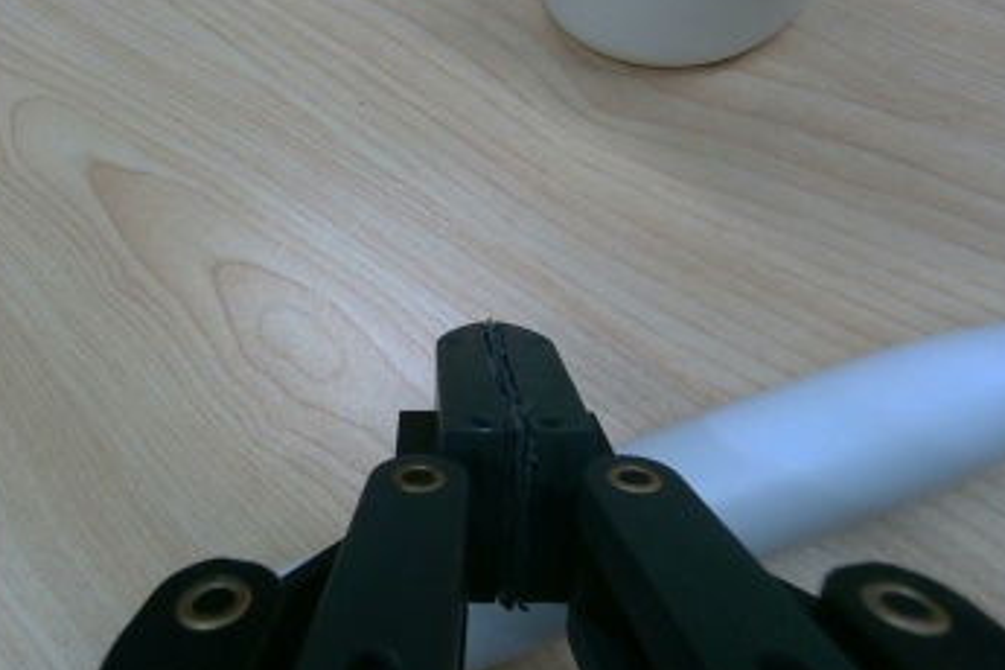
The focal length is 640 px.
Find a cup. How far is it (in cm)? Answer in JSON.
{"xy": [653, 24], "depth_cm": 15.0}
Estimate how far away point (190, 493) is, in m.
0.129
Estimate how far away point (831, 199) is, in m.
0.140
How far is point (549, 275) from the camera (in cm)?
14.1
